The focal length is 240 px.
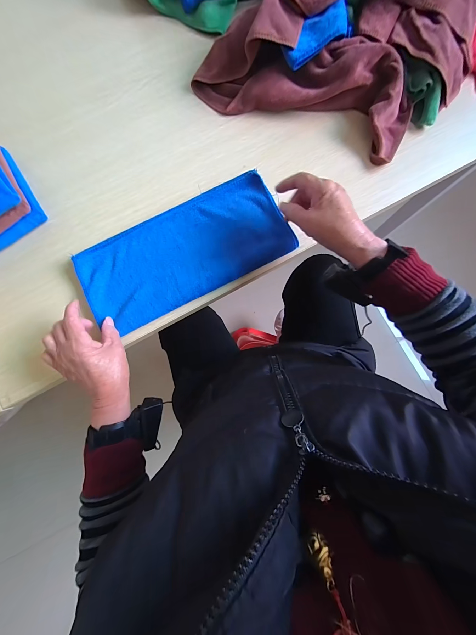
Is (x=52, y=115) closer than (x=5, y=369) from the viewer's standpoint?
No

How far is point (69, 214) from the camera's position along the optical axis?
0.409m

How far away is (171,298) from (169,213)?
0.142m

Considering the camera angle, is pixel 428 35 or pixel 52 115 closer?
pixel 428 35

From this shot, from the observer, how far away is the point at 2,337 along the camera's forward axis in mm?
385

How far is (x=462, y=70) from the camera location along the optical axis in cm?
41.4

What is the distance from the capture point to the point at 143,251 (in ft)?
1.266

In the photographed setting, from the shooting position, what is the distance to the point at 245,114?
1.398 ft

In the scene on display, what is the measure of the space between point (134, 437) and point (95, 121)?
0.541 meters

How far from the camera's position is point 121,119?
434 mm

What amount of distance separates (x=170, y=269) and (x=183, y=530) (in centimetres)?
32.0

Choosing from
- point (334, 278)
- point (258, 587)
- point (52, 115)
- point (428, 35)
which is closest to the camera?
point (258, 587)

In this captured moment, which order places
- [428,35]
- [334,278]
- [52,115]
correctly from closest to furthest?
1. [334,278]
2. [428,35]
3. [52,115]

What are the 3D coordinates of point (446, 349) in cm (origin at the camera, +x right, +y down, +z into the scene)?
(23.6, 3.7, 27.4)

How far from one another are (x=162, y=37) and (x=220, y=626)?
771mm

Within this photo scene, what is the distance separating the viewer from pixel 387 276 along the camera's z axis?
0.889 feet

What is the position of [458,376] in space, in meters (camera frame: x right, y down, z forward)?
(0.241, 0.065, 0.264)

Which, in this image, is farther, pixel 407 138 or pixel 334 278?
pixel 407 138

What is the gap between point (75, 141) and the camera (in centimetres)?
42.9

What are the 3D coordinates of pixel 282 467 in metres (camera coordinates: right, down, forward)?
(0.029, 0.097, 0.157)

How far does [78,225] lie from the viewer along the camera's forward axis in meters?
0.406

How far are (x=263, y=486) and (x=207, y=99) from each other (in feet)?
1.876

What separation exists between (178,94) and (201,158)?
0.139m
